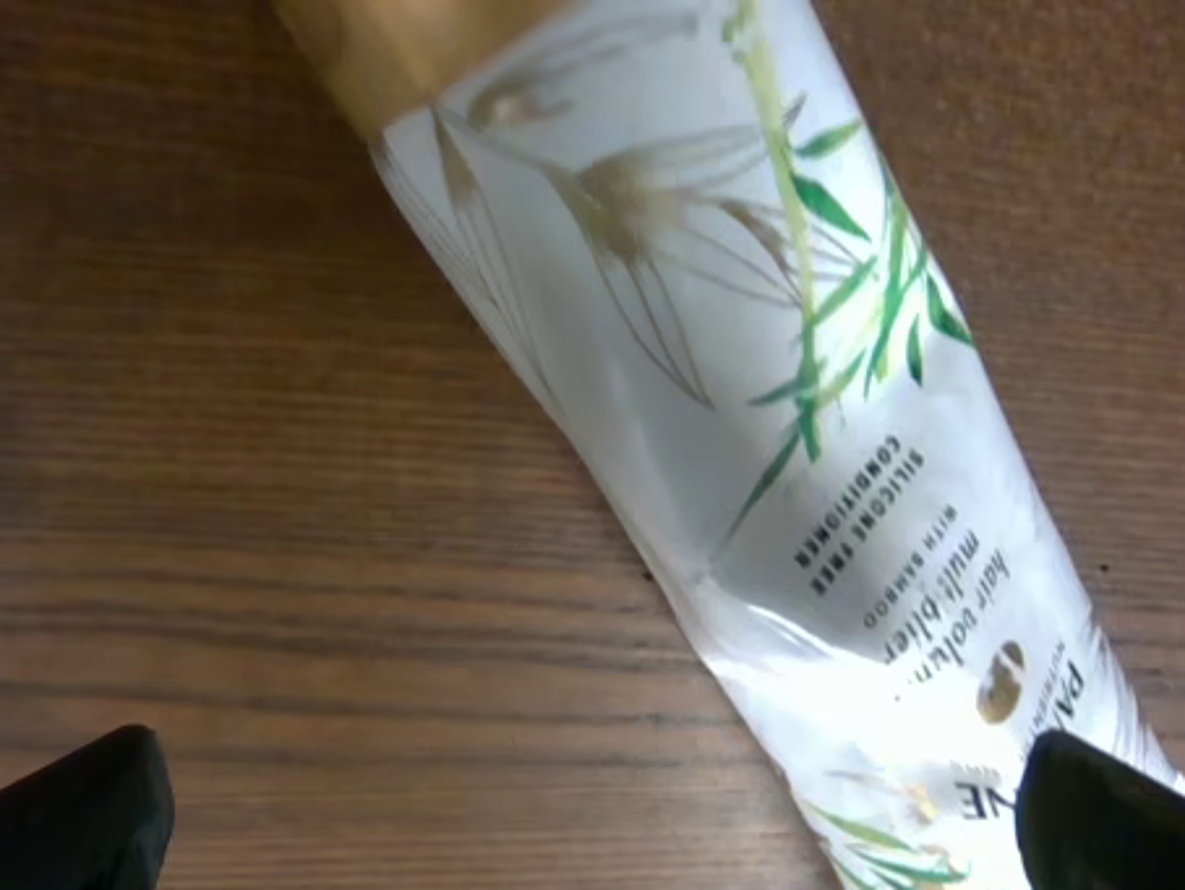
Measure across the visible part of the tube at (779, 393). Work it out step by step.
Real size ≈ 5.5 cm
Opposite edges: (610, 499), (949, 288)
Size in pixels = √((949 - 610)² + (499 - 288)²) = 399 px
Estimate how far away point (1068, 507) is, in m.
0.153
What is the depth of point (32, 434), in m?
0.121
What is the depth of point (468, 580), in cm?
13.8
